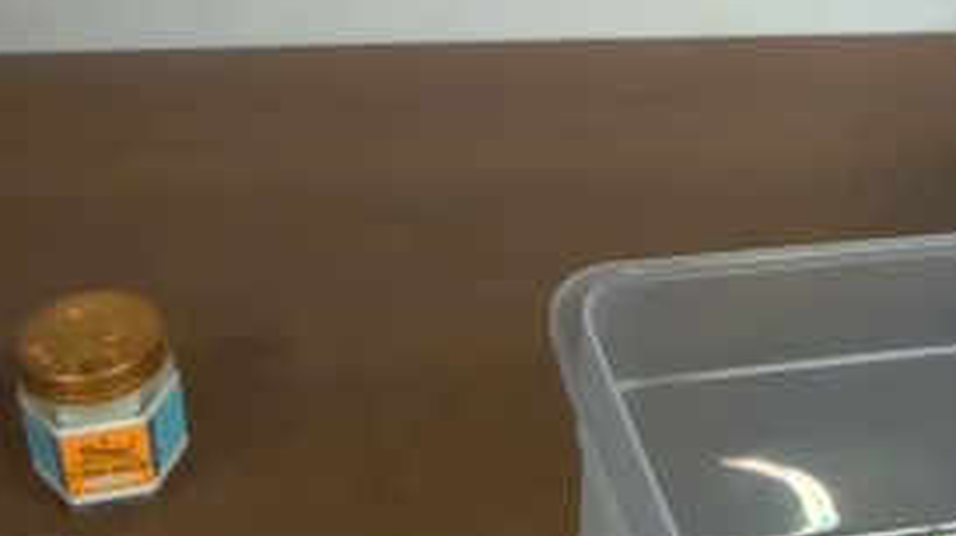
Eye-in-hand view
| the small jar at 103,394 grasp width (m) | 0.041 |
